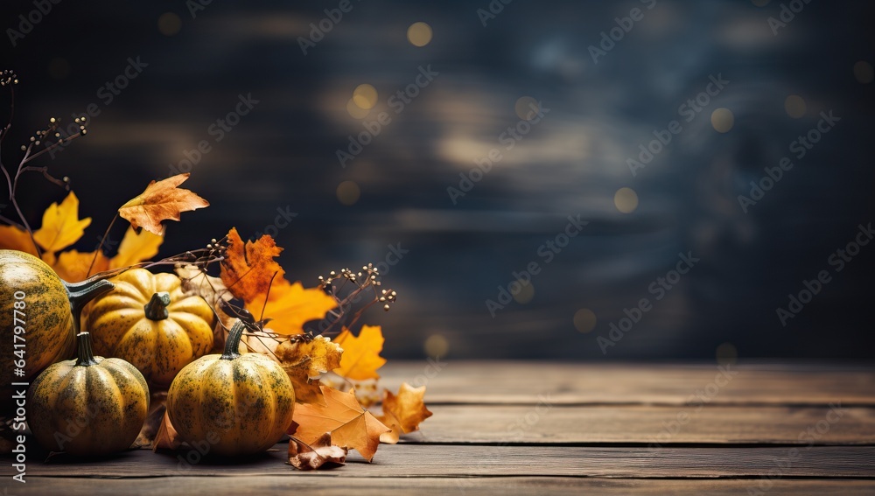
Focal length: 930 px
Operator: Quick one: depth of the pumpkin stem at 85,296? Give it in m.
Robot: 0.705 m.
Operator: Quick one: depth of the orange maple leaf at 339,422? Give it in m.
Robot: 0.711 m.
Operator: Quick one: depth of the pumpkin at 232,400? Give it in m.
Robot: 0.654 m.
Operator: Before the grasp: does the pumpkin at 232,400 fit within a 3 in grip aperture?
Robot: No.
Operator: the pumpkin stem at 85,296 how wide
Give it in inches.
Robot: 0.9 in.
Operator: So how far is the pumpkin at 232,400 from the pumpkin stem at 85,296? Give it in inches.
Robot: 5.9 in.
